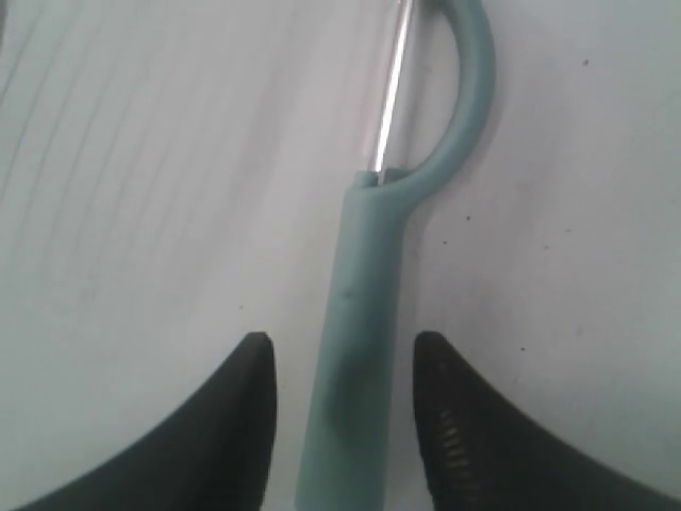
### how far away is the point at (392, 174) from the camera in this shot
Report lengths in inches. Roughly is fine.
6in

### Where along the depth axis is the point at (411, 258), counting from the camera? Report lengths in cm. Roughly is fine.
15cm

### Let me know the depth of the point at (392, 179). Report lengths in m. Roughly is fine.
0.15m

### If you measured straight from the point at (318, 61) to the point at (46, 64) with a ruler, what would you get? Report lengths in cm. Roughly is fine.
7cm

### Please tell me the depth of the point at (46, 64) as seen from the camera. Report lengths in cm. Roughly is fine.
14cm

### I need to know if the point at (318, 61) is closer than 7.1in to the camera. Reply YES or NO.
YES

